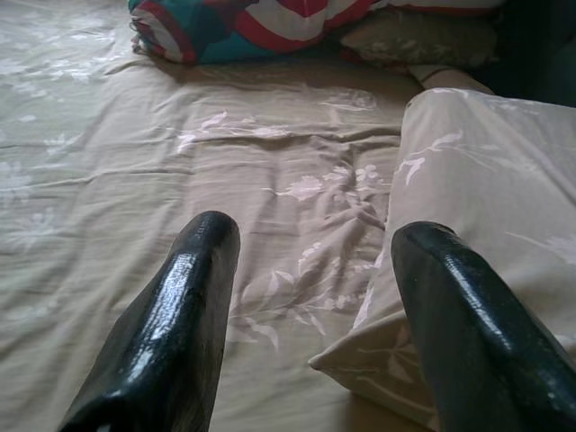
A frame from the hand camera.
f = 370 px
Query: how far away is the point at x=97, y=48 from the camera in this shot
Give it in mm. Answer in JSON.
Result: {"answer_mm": 805}
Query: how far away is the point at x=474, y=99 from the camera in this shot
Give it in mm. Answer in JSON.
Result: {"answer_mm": 663}
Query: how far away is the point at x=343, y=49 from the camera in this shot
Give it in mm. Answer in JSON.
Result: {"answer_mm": 901}
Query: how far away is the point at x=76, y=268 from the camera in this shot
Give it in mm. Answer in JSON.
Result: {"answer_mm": 425}
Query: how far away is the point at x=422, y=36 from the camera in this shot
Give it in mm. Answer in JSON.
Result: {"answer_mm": 858}
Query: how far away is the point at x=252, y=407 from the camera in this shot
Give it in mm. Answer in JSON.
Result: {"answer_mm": 349}
